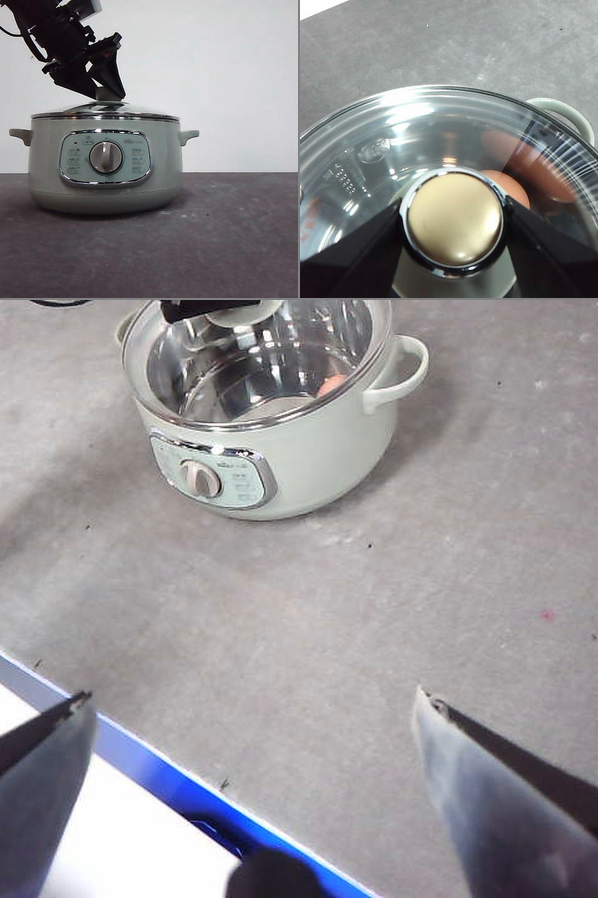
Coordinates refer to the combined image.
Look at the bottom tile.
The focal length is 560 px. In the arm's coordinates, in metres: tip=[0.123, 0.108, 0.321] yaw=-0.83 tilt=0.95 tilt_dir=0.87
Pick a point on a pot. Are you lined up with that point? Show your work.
Pot: at (280, 475)
Going straight down, the gripper lands at: (338, 870)
Gap right in the image: about -0.026 m
Gap up in the image: about 0.293 m
Image right, in the arm's axes = (cos(yaw), sin(yaw)) = (cos(-0.83), sin(-0.83)) = (0.675, -0.738)
Image up, in the arm's axes = (-sin(yaw), cos(yaw)) = (0.738, 0.675)
Move = gap right * image right + gap up * image up = -0.026 * (0.675, -0.738) + 0.293 * (0.738, 0.675) = (0.199, 0.217) m
Target = tip + move = (0.123, 0.108) + (0.199, 0.217) = (0.322, 0.325) m
Distance to move = sqrt(0.199^2 + 0.217^2) = 0.294 m
Lined up (within 0.02 m)? 0.294 >= 0.02, so no
